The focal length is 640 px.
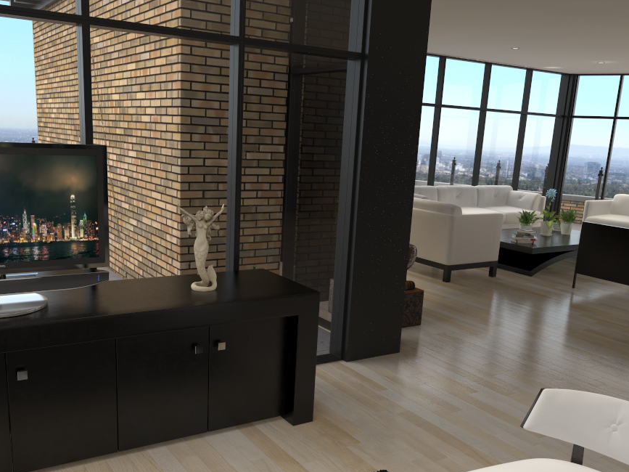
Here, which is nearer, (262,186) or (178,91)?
(178,91)

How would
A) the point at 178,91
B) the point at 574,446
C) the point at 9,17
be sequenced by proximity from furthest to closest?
the point at 178,91 > the point at 9,17 > the point at 574,446

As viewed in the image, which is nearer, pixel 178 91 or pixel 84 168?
pixel 84 168

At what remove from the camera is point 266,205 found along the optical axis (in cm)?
400

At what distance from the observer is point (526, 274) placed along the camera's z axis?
25.5ft

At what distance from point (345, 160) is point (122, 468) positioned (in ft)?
7.79

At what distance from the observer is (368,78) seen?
4151 mm

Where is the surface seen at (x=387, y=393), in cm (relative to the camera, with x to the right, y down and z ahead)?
(45, 98, 392)

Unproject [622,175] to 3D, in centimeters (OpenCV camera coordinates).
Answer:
(525, -102, 1120)

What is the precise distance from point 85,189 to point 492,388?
9.09 feet

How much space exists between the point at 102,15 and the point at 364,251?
2.14 metres

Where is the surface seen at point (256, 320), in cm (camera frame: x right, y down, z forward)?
(-30, 43, 326)

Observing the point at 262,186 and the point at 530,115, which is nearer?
the point at 262,186

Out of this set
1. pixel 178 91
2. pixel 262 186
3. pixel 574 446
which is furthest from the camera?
pixel 262 186

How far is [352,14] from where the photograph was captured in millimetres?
4131

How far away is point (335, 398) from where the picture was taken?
12.5ft

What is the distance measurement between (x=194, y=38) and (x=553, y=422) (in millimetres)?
2612

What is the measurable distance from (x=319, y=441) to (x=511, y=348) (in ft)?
7.43

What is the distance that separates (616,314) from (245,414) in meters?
4.34

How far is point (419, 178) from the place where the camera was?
10.0 m

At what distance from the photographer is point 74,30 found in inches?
128

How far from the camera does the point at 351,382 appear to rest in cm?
407

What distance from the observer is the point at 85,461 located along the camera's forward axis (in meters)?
2.91
